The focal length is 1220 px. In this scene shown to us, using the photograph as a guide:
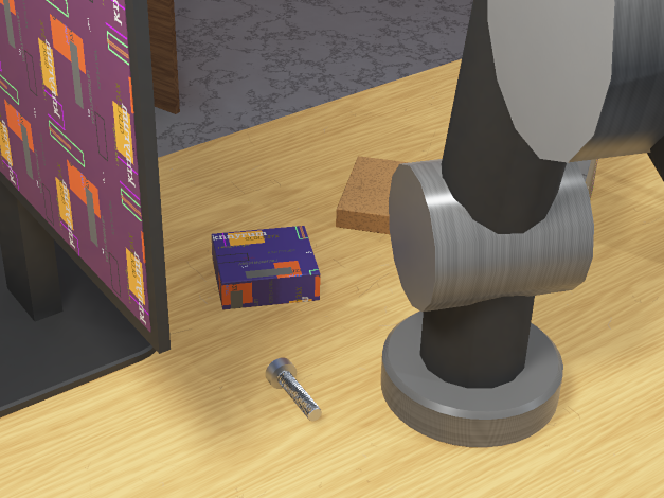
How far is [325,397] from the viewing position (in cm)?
92.5

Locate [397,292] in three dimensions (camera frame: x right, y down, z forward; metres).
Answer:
(0.056, 0.037, 1.037)

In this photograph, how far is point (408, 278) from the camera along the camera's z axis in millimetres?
859

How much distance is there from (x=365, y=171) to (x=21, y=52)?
45.9 cm

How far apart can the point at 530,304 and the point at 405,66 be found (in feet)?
6.805

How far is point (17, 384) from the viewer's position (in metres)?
0.914

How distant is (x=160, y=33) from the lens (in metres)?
2.571

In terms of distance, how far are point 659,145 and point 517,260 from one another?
0.403 m

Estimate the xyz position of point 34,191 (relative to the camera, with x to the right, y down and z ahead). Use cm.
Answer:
(-20.6, -4.0, 83.6)

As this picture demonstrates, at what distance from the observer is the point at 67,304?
39.24 inches

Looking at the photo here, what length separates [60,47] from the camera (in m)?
0.708

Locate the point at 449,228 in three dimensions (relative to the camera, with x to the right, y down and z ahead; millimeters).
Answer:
(76, -13, 794)

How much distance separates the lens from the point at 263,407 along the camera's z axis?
0.914m

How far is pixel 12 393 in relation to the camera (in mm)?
905

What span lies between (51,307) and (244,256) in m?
0.165

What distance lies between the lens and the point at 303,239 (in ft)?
3.442

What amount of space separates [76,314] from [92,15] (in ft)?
1.266
